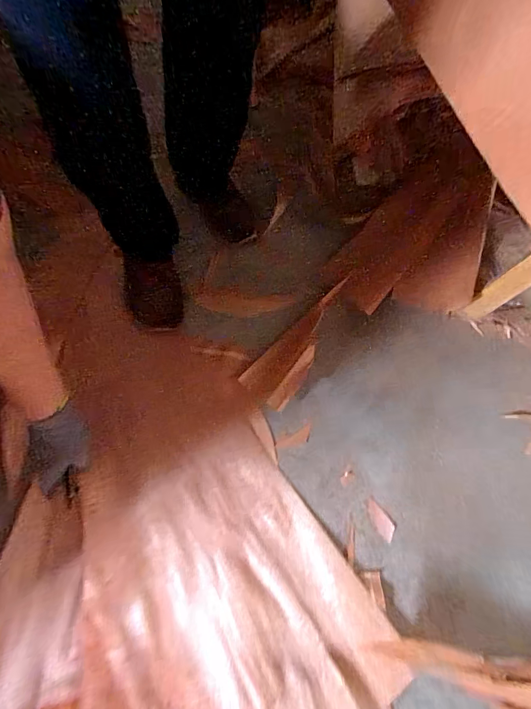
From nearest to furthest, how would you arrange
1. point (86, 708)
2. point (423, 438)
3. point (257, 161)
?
1. point (86, 708)
2. point (423, 438)
3. point (257, 161)

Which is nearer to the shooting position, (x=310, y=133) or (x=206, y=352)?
(x=206, y=352)

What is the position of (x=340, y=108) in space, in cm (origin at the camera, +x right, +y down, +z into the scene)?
(15.0, -49.6, 72.6)

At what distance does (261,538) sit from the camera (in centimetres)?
51.8

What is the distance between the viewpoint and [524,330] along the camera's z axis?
667 mm

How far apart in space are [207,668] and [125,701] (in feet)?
0.34

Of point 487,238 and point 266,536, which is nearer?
point 266,536

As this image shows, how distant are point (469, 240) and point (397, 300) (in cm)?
16.2

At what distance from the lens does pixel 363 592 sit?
0.50m

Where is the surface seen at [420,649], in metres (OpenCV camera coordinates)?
(0.202, 0.384, 0.468)

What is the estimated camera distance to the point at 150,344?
0.61 m

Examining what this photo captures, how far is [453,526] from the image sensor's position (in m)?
0.54

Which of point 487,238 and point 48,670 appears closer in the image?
point 48,670

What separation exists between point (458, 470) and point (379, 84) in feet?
2.39

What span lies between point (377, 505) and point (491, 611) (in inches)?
7.53

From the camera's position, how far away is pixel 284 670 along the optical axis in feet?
1.48

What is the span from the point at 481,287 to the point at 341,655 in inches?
23.66

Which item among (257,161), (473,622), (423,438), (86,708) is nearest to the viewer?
(86,708)

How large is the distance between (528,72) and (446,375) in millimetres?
478

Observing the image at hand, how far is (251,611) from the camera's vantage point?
0.48m

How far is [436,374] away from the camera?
65.1 cm

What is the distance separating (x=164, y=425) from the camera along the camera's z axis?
561 millimetres

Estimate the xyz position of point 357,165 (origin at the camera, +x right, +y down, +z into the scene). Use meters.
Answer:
(0.193, -0.394, 0.751)
